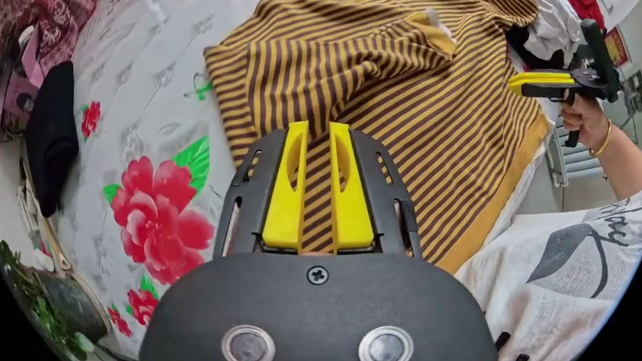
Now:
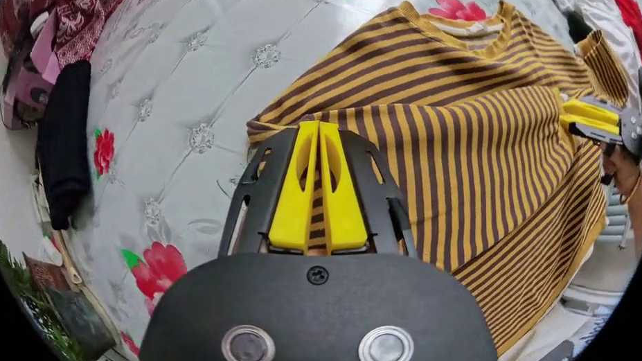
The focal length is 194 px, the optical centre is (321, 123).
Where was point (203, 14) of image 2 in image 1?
[163, 12]
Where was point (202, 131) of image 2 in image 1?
[166, 74]
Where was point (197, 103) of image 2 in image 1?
[162, 61]
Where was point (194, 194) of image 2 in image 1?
[160, 113]
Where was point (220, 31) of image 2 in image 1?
[175, 19]
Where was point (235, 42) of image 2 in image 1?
[185, 23]
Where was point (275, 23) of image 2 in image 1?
[210, 9]
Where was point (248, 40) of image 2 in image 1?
[193, 21]
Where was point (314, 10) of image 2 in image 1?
out of view
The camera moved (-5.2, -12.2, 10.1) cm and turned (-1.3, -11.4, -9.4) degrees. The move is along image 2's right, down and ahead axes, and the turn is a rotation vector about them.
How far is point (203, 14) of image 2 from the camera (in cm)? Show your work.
Match in image 1: (163, 12)
Lens distortion: too large to triangulate
Depth by eye ≈ 22.1 cm
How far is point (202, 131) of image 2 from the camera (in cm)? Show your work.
Match in image 1: (166, 74)
Lens distortion: too large to triangulate
Depth by eye ≈ 17.3 cm
